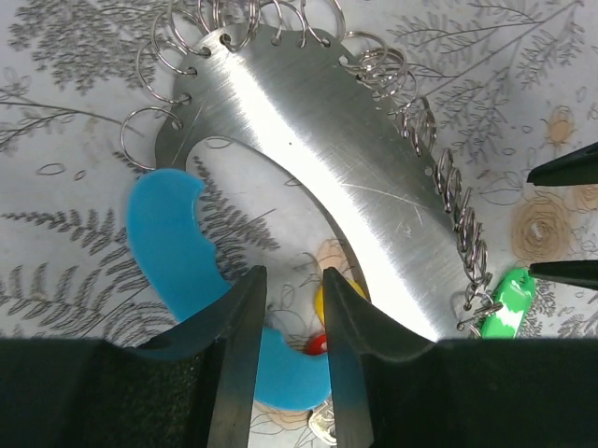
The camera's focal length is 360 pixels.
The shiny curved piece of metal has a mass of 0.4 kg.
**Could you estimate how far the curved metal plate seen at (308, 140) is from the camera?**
Approx. 15.1 centimetres.

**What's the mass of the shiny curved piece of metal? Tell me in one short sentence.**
Its mass is 0.4 kg.

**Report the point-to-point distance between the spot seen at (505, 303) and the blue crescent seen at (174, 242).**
Approx. 16.1 centimetres.

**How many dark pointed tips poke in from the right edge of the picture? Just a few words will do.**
Two dark tips.

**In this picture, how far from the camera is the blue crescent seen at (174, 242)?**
Approx. 13.9 centimetres.

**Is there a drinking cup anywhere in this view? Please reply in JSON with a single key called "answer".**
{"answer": "no"}

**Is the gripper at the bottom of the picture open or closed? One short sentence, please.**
The gripper is open, with a gap between its two fingers.

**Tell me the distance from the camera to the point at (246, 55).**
Approx. 14.1 centimetres.

